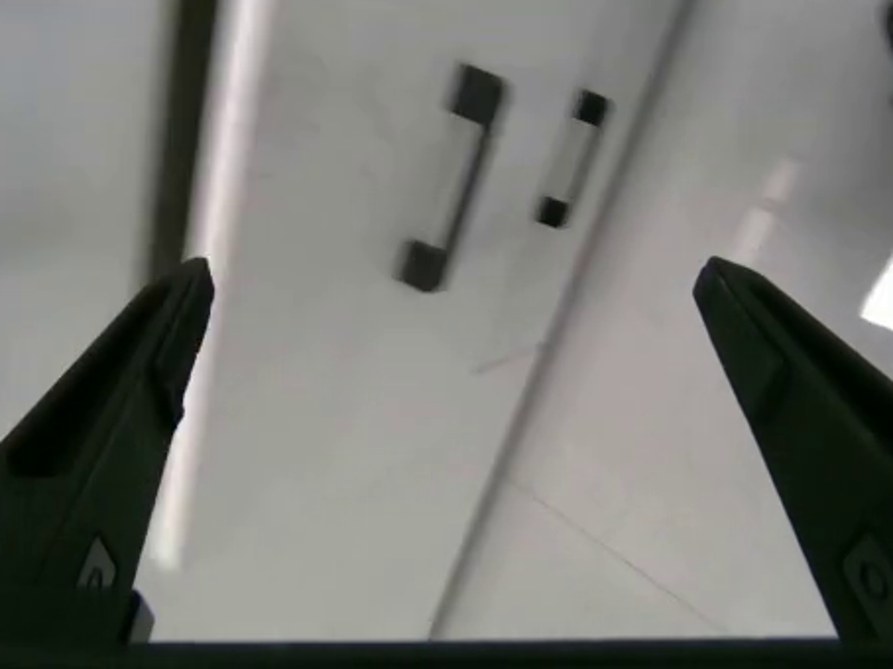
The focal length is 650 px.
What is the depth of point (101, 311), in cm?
23.6
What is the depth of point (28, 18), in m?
0.180
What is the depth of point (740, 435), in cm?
63.6
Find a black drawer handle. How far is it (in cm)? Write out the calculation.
Location: (569, 168)
Endpoints: (550, 225), (597, 95)
Span in the image = √((597 − 550)² + (225 − 95)²) = 138 px
Actual span ≈ 8.5 cm
Distance = focal length × actual span ÷ span in the image = 650 × 8.5 ÷ 138 = 40.0 cm
